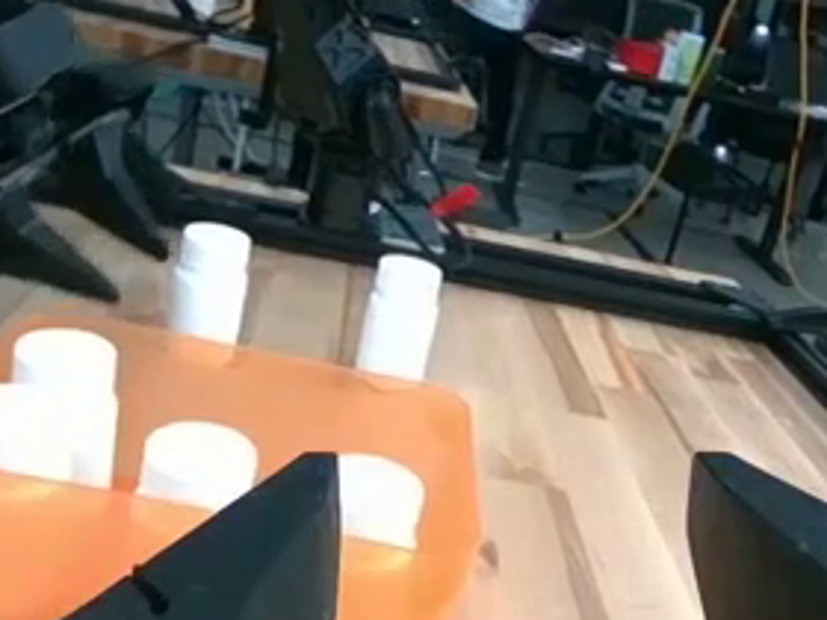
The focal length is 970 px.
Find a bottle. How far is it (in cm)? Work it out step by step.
Pixel: (211, 258)
Edge pixels: (172, 276), (248, 288)
Apparent size = sqrt((248 - 172)**2 + (288 - 276)**2) = 77 px
Physical size ~ 4.1 cm
Distance = focal length * physical size / apparent size = 970 * 4.1 / 77 = 51.6 cm
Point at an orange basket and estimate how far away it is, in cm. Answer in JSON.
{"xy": [28, 541], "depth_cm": 29.4}
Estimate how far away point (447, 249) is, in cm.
77.6
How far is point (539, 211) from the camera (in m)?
3.487
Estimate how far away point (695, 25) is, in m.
3.572
